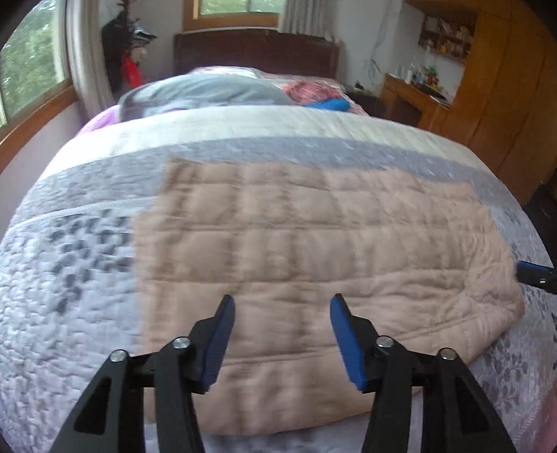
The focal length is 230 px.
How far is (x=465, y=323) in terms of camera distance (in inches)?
6.58

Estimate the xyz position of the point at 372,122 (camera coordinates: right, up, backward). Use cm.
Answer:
(25.4, 28.8, -53.7)

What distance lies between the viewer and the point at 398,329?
0.166 m

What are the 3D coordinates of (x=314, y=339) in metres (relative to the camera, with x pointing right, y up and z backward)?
(0.028, -0.087, -0.159)

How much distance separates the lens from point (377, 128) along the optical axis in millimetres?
515

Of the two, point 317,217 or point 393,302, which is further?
point 317,217

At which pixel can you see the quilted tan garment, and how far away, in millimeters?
[305, 270], 195 millimeters

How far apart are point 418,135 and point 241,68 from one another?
191.0 cm

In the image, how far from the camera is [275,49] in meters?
1.827

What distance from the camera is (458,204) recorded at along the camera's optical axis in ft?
0.940

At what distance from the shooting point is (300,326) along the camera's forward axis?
165mm

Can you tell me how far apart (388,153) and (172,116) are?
512mm

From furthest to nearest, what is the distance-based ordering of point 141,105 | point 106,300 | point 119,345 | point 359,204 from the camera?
point 141,105
point 359,204
point 106,300
point 119,345

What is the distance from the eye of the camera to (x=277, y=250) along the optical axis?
0.198 m

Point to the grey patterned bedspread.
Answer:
(62, 321)

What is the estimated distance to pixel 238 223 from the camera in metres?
0.207

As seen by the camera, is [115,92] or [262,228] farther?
[115,92]

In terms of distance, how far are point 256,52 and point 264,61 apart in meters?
0.143

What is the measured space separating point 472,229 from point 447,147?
45.3cm
